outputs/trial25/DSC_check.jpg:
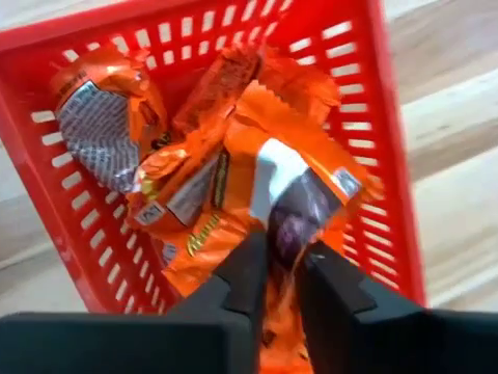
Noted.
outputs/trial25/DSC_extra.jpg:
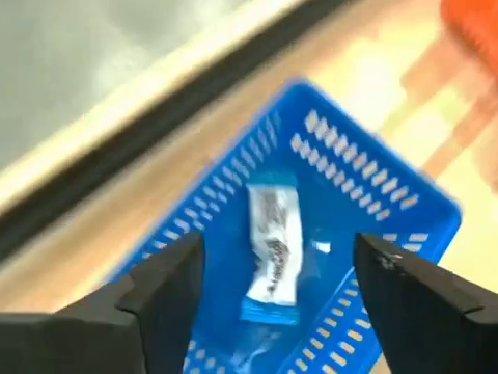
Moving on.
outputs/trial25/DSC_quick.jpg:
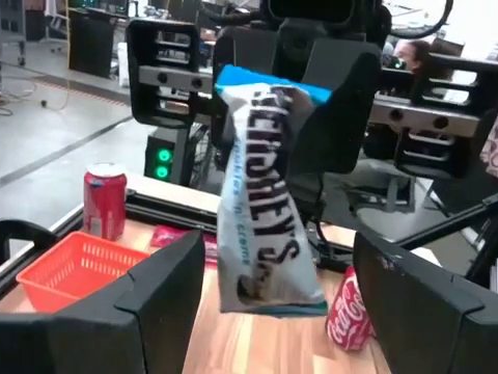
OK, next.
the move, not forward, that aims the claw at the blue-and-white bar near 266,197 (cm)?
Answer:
left: 0.6; up: 2.0
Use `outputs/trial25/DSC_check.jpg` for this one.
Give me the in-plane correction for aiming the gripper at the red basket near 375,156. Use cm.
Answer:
right: 3.3; up: 2.6
